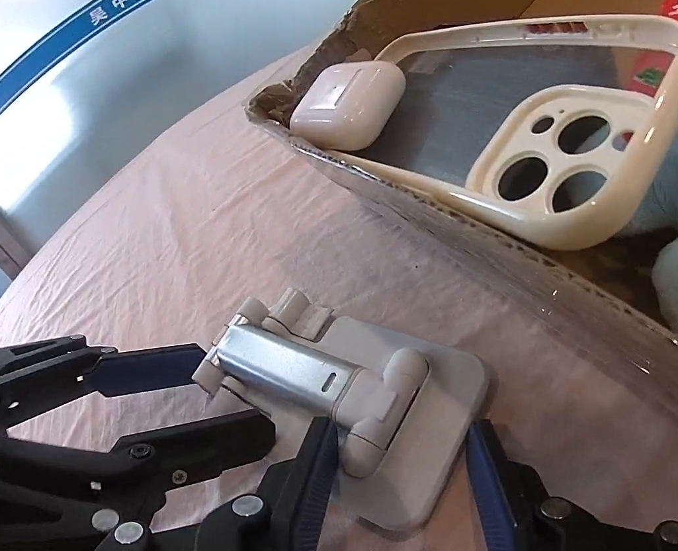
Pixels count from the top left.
Input: Which one is farther, camera-wise: the spot at <70, 321> or the spot at <402, 427>?
Output: The spot at <70, 321>.
Input: For my depth test, please say which of the folded phone stand at <354, 400> and the spot at <224, 356> is the farther object.
Output: The spot at <224, 356>.
Input: Guess how far the spot at <268, 41> is from the lens. Give it in cm. Write numbers in words.
Output: One hundred twenty-eight centimetres.
Input: How distant is the folded phone stand at <354, 400> from the spot at <407, 478>, in cm? Write numbers in words.
Output: Three centimetres.
Input: What's the distance to the spot at <419, 484> from the camera position, in cm? Write numbers in words.
Output: Ten centimetres.
Input: i need the depth for the spot at <152, 63>
Give it in cm. Write numbers in words.
Output: One hundred twelve centimetres.
Input: Find the distance between the spot at <407, 478> and the camera. Give it in cm. Write numbers in words.
Output: Ten centimetres.
